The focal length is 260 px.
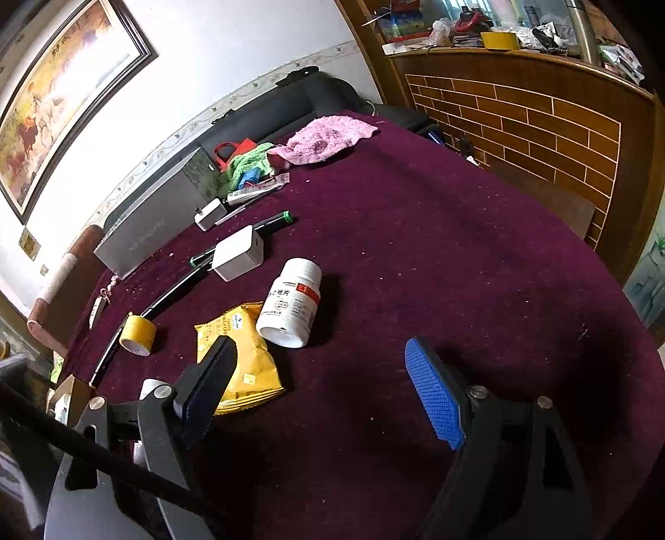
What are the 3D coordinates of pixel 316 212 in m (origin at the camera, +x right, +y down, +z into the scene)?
(-0.003, -0.065, 0.270)

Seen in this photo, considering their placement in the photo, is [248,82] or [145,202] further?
[248,82]

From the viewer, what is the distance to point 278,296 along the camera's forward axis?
161 mm

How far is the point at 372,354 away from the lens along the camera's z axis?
0.143 meters

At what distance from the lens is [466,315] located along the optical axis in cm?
13.0

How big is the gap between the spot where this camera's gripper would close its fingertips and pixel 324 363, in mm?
31

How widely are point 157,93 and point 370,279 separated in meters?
1.760

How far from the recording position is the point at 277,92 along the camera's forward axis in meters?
1.179

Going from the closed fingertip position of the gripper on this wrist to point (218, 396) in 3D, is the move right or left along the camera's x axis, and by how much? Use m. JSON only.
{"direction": "left", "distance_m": 0.040}

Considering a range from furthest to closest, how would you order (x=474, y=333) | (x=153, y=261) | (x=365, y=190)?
(x=153, y=261)
(x=365, y=190)
(x=474, y=333)

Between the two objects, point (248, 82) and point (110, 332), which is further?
point (248, 82)

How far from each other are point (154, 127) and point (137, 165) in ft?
0.933

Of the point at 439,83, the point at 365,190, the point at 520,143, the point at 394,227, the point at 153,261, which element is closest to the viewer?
the point at 394,227

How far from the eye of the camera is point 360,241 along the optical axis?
21.0 cm

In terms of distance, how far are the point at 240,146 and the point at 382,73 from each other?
0.913 metres

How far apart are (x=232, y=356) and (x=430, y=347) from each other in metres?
0.084

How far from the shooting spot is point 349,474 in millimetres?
100

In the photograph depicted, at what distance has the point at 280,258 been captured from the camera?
24.5cm

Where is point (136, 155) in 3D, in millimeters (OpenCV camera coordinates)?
(-1222, -784, 1247)

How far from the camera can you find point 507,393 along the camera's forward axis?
0.092 metres

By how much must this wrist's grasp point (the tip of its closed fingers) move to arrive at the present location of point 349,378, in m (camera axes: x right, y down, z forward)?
(0.016, 0.025, 0.010)

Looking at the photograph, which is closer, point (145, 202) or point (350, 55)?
point (145, 202)

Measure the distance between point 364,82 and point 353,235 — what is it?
1.691 metres

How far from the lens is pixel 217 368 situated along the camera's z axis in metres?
0.089

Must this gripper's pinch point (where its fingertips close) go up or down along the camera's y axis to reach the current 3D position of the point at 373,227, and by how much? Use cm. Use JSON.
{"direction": "up", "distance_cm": 7.6}

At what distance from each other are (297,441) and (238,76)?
1721 millimetres

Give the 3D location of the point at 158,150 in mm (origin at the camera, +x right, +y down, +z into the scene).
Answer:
(-1051, -799, 1285)
